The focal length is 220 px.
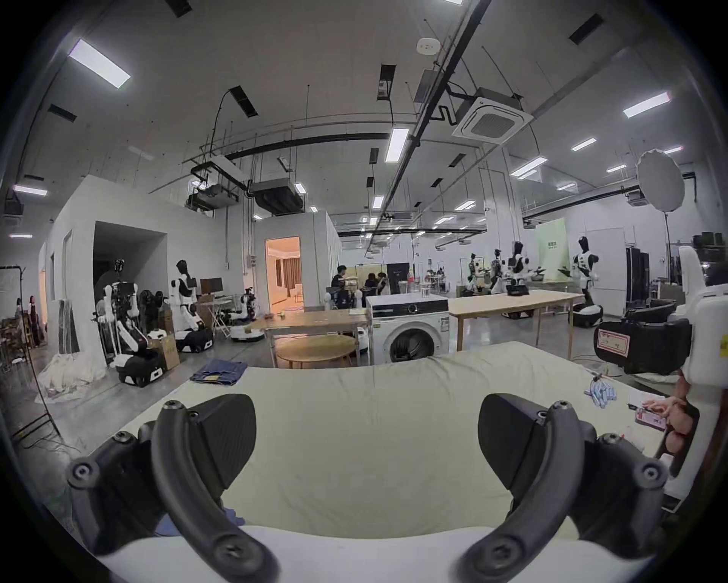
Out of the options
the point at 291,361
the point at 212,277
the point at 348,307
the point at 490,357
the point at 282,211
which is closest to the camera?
the point at 490,357

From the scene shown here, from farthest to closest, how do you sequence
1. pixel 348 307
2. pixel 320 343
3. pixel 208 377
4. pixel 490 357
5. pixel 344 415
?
pixel 348 307
pixel 320 343
pixel 490 357
pixel 208 377
pixel 344 415

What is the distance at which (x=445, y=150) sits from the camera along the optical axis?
19.960 feet

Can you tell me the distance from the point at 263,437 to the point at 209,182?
20.308 ft

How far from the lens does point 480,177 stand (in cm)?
600.1

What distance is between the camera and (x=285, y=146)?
339.3 cm

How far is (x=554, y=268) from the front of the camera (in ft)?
12.21

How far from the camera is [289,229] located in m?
6.26

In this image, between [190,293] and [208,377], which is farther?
[190,293]

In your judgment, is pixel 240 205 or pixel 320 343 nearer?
pixel 320 343

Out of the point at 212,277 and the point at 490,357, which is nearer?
the point at 490,357

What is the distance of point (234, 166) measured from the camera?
3299mm

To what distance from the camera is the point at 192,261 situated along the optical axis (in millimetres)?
4184

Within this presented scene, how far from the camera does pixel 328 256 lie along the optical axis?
6508 mm

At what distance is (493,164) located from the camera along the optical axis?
18.025 feet

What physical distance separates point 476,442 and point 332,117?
4854mm

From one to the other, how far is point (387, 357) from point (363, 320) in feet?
1.08

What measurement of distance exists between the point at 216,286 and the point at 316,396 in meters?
5.32

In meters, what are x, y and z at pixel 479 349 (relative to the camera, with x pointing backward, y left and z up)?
(-1.148, -0.688, -0.342)

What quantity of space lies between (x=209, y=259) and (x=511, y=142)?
9905mm

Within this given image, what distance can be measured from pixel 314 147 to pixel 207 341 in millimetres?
6015

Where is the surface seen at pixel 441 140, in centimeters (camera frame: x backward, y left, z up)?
(-549.8, -246.3, 481.9)

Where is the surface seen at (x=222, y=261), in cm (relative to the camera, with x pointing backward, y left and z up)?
(-538.5, 411.9, 88.6)
